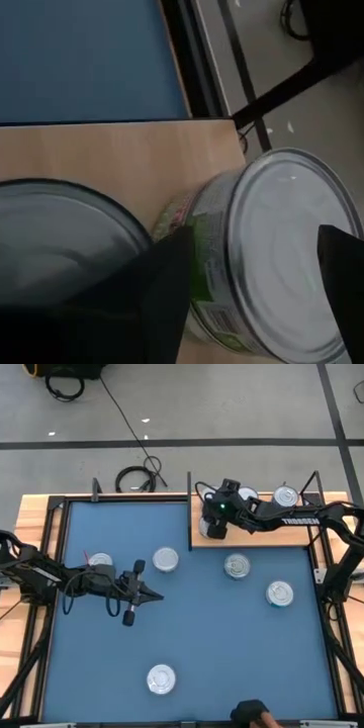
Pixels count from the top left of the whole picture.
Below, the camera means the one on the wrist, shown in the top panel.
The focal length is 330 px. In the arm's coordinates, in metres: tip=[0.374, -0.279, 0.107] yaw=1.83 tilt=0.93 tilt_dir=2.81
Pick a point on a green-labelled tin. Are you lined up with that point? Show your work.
Green-labelled tin: pixel (288, 243)
Going straight down, the gripper lands at: (247, 243)
Error right in the image: about 0.020 m
Error up in the image: about 0.003 m
Image right, in the arm's axes = (cos(yaw), sin(yaw)) = (cos(1.83), sin(1.83)) = (-0.256, 0.967)
Image up, in the arm's axes = (-sin(yaw), cos(yaw)) = (-0.967, -0.256)
Move = error right * image right + error up * image up = 0.020 * (-0.256, 0.967) + 0.003 * (-0.967, -0.256) = (-0.008, 0.019) m
Target = tip + move = (0.374, -0.279) + (-0.008, 0.019) = (0.366, -0.260) m
Length of the move = sqrt((-0.008)^2 + 0.019^2) = 0.021 m
Lined up (within 0.02 m)? 0.021 >= 0.02, so no
